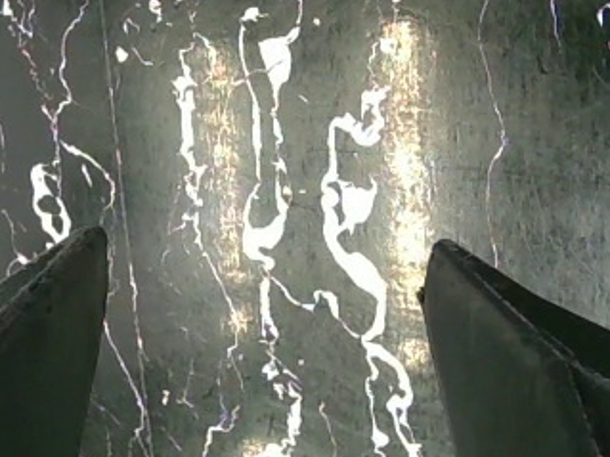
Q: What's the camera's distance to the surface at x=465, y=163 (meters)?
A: roughly 0.256 meters
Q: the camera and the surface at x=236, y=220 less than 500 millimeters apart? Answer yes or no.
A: yes
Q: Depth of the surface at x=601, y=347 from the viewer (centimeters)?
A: roughly 9.3 centimeters
